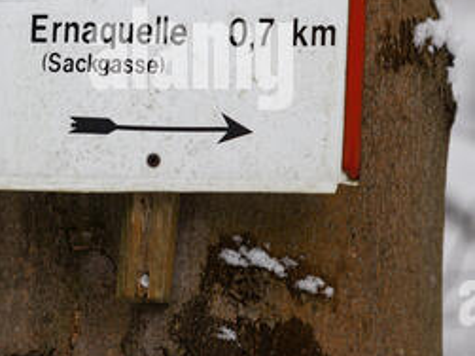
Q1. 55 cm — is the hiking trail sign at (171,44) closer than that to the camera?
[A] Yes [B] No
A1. B

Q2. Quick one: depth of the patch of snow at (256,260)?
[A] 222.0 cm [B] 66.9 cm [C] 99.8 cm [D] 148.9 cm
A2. C

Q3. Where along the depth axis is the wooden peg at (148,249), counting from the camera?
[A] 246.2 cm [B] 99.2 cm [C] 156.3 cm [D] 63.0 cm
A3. B

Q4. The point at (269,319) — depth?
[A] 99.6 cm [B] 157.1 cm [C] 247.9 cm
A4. A

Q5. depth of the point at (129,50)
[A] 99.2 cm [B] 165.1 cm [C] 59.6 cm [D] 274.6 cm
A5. A

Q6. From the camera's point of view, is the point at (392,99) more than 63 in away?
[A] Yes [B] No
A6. B

